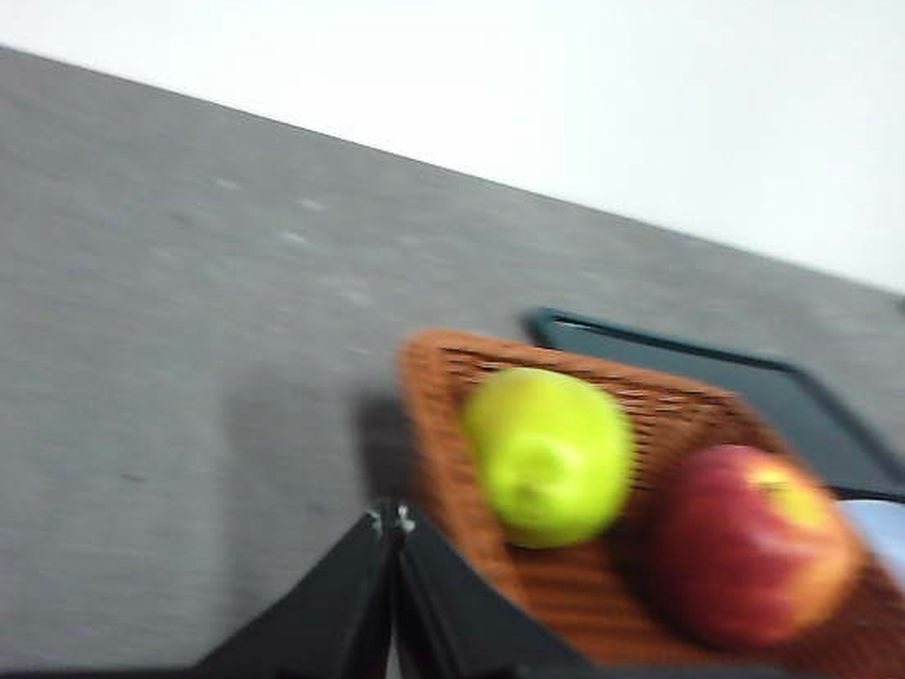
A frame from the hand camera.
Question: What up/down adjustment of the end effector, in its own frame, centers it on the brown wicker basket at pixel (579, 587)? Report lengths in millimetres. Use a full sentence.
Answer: The up/down offset of the brown wicker basket at pixel (579, 587) from the tool axis, in the gripper frame, is 115 mm down.

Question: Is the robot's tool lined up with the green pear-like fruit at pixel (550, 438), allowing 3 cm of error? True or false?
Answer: false

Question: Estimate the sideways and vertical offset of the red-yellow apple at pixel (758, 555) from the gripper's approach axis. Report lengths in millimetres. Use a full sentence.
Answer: The in-plane displacement from the gripper axis to the red-yellow apple at pixel (758, 555) amounts to 128 mm right and 80 mm down.

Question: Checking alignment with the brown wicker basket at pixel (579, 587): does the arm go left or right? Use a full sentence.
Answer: Horizontally, the brown wicker basket at pixel (579, 587) is offset from the gripper to the right.

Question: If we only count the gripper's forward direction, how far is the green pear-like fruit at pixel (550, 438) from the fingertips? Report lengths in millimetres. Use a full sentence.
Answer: Looking down the gripper's axis, the fingertips are behind the green pear-like fruit at pixel (550, 438) by 125 mm.

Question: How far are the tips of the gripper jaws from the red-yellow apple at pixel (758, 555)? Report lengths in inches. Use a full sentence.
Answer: The straight-line distance between the gripper tips and the red-yellow apple at pixel (758, 555) is 7.4 in.

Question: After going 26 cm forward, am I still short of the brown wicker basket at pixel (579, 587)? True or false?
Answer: false

